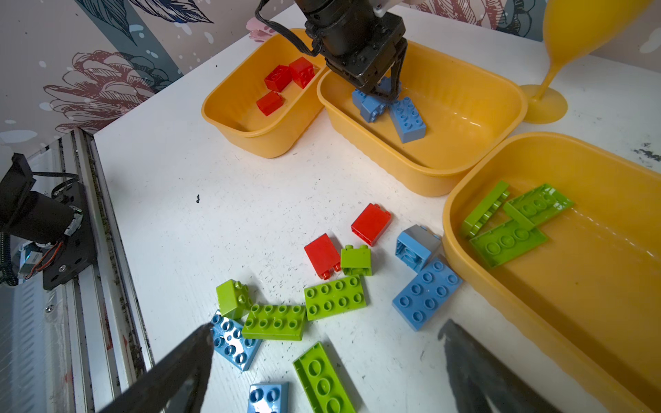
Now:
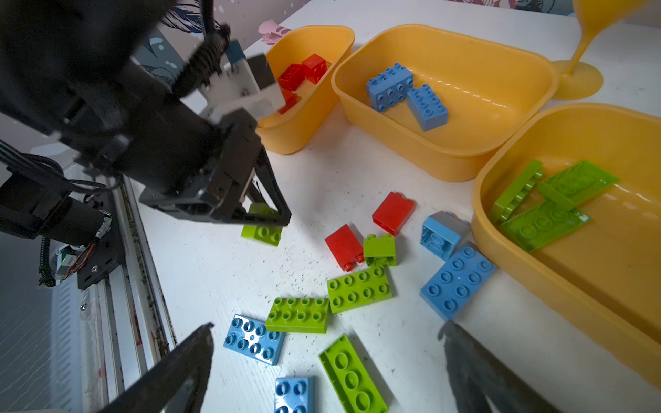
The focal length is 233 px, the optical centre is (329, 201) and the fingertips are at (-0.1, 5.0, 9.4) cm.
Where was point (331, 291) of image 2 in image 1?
[308, 299]
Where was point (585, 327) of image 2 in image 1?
[535, 339]
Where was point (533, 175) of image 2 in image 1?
[500, 195]
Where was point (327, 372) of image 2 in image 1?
[301, 378]
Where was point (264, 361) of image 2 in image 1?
[238, 367]
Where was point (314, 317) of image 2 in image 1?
[290, 325]
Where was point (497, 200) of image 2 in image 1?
[466, 217]
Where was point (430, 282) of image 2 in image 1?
[401, 294]
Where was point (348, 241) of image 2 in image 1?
[327, 250]
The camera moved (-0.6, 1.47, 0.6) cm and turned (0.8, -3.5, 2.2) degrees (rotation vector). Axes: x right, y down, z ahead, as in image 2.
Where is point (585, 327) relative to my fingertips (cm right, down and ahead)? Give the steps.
In image 1: (535, 339)
Lens distortion: small, but non-square pixels can throw off triangulation
Depth by eye ≈ 17.2 cm
Right of the camera ≈ 19.0 cm
Down from the camera ≈ 8.8 cm
Offset = (right, down, depth) - fingertips = (19.0, 8.8, 17.2) - (-0.1, 5.0, 9.4) = (19.1, 3.8, 7.8) cm
Between the fingers? no
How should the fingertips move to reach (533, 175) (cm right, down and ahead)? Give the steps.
In image 1: (500, 195)
Lens distortion: small
With the camera's turn undone = (500, 195) rotated by (-0.8, 3.5, -2.2) degrees = (523, 191)
Disparity in y = 191 - 175 = 16 px
Pixels from centre = 191 - 201 = -10 px
Depth = (focal length × move down - pixels from centre × move ahead) / disparity = (233 × 1.47 - (-10) × 0.6) / 16 = (342.51 - (-6)) / 16 = 348.51 / 16 = 21.8 cm
Right of the camera = (x - centre x) × depth / focal length = (533 - 329) × 21.8 / 233 = 19.1 cm
Down from the camera = (y - centre y) × depth / focal length = (175 - 201) × 21.8 / 233 = -2.4 cm
Offset = (right, down, depth) - fingertips = (19.1, -2.4, 21.8) - (-0.1, 5.0, 9.4) = (19.2, -7.4, 12.4) cm
Between the fingers? no
